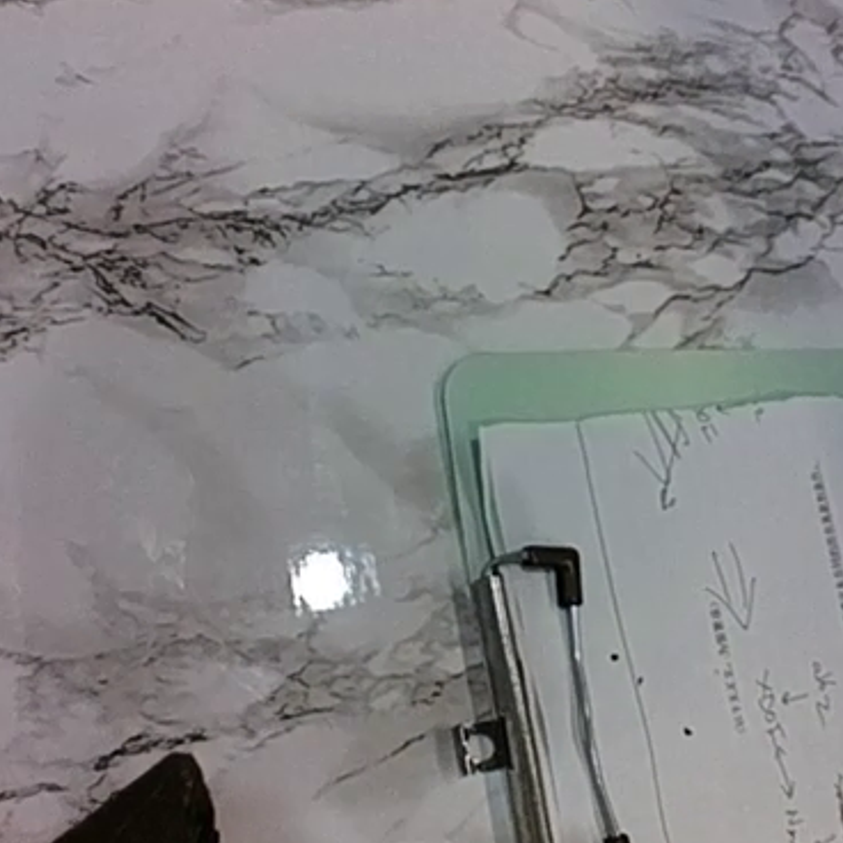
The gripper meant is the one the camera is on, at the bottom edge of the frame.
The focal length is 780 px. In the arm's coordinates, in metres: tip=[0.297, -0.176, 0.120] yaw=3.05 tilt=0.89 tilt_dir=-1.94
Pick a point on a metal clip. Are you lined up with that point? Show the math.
Metal clip: pixel (553, 736)
Where the gripper would land if lowered straight down: (409, 768)
Gap right in the picture ~ 0.037 m
Gap up in the picture ~ 0.009 m
Picture right, in the arm's axes = (cos(yaw), sin(yaw)) = (cos(3.05), sin(3.05)) = (-0.996, 0.091)
Picture up, in the arm's axes = (-sin(yaw), cos(yaw)) = (-0.091, -0.996)
Move = gap right * picture right + gap up * picture up = 0.037 * (-0.996, 0.091) + 0.009 * (-0.091, -0.996) = (-0.038, -0.006) m
Target = tip + move = (0.297, -0.176) + (-0.038, -0.006) = (0.259, -0.182) m
Length of the move = sqrt((-0.038)**2 + (-0.006)**2) = 0.038 m
Lined up (within 0.02 m)? 0.038 >= 0.02, so no
